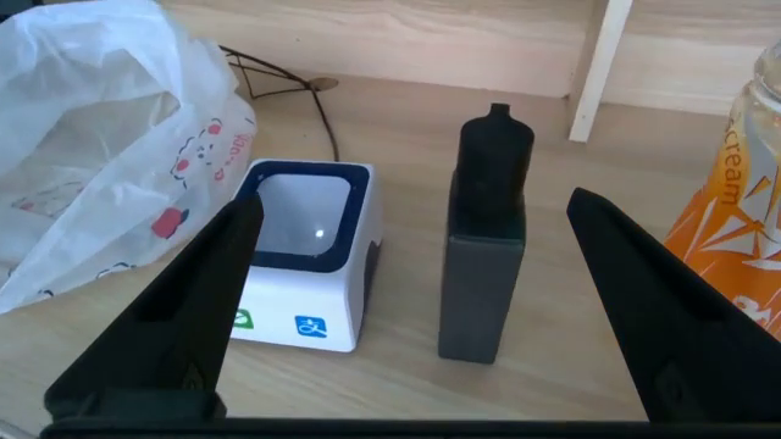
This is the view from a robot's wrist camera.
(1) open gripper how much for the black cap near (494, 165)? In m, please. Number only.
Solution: 0.029
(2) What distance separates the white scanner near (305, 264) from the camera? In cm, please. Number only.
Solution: 23.1
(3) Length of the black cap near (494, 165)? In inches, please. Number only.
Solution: 2.1
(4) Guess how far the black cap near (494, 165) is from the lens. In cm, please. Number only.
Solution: 16.9
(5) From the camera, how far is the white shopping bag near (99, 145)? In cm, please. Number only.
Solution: 45.4
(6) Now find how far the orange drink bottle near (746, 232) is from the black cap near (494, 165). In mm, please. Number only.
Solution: 103
